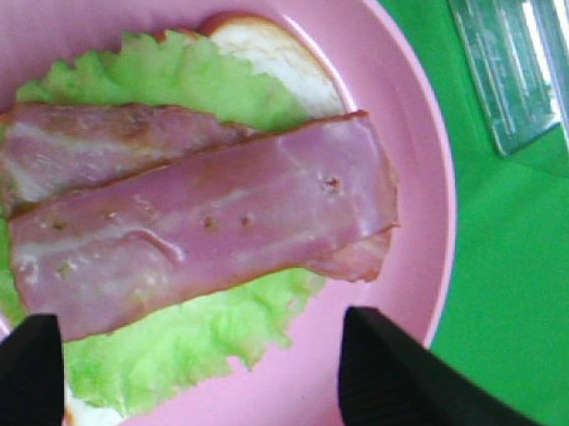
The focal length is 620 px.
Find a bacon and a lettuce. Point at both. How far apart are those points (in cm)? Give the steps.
Bacon: pixel (213, 219), depth ≈ 19.1 cm
Lettuce: pixel (138, 366), depth ≈ 19.8 cm
Offset across the image ≈ 5.3 cm
Depth offset = 19.8 - 19.1 = 0.7 cm
Total distance = √(offset across the image² + depth offset²) = √(5.3² + 0.7²) = 5.3 cm
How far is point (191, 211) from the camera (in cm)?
18.8
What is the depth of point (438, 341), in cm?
27.3
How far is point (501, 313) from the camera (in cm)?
28.3
